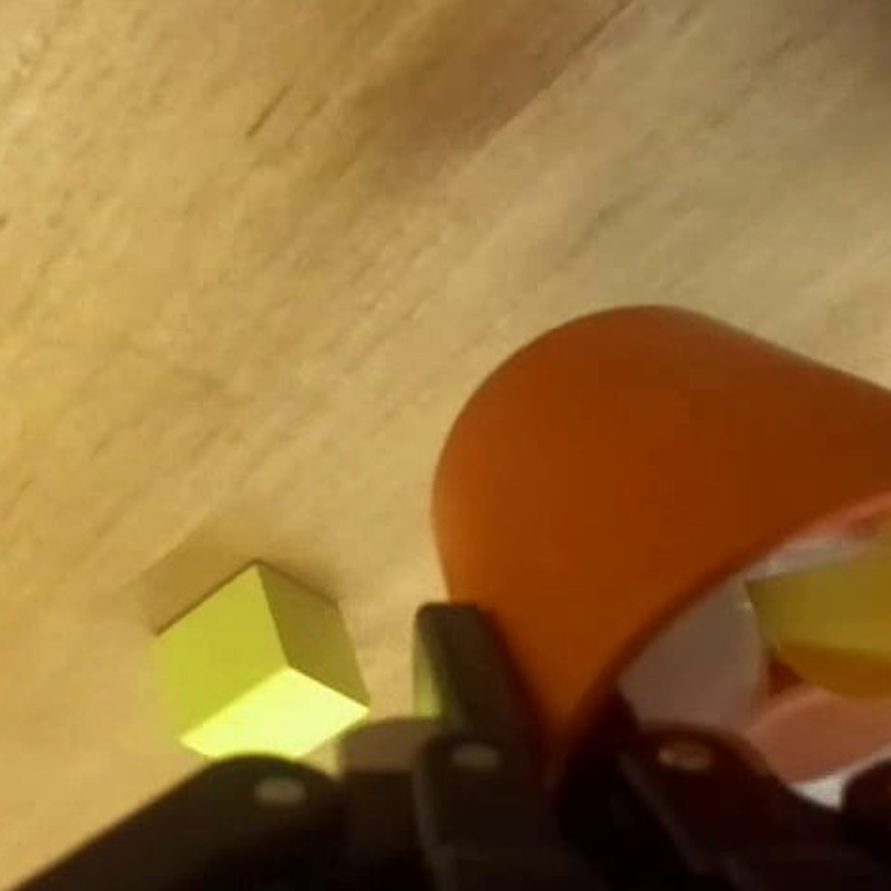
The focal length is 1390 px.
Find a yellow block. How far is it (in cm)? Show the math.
Position in the image: (263, 684)
Edges: (166, 703), (347, 634)
Size in the image = √((347 − 166)² + (703 − 634)²) = 194 px
Real size ≈ 4.4 cm
Distance = focal length × real size / size in the image = 1390 × 4.4 / 194 = 31.5 cm
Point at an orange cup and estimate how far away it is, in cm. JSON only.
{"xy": [660, 447], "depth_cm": 15.5}
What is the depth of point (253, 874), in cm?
11.2
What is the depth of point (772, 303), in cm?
26.9
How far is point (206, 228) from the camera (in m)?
0.24
